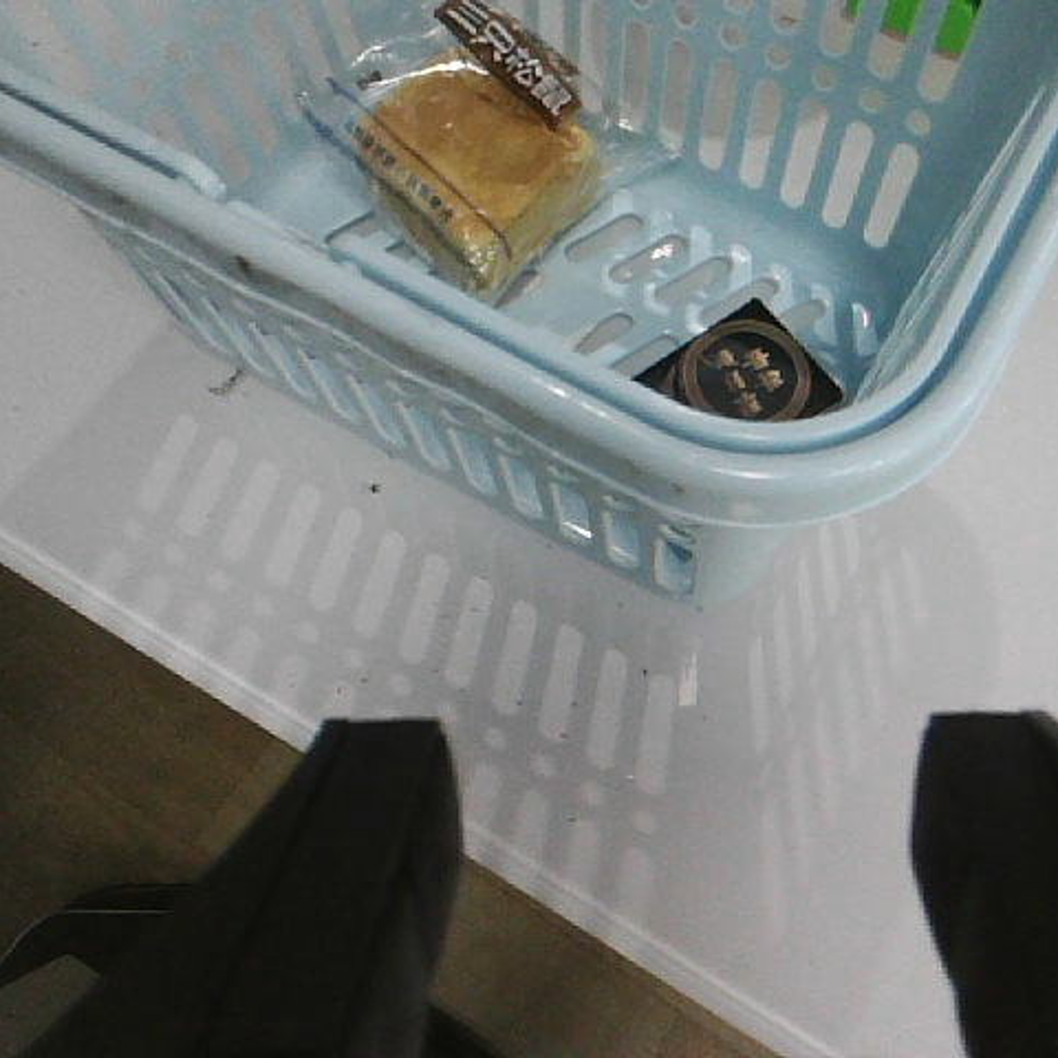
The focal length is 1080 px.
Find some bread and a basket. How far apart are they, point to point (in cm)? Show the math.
Bread: at (479, 177), depth ≈ 41.4 cm
Basket: at (880, 186), depth ≈ 41.5 cm
Gap across the image ≈ 15.3 cm
Depth gap = 41.5 - 41.4 = 0.1 cm
Total distance = √(gap across the image² + depth gap²) = √(15.3² + 0.1²) = 15.3 cm
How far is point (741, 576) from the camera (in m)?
0.373
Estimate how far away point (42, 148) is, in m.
0.248
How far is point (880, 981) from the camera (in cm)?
36.0
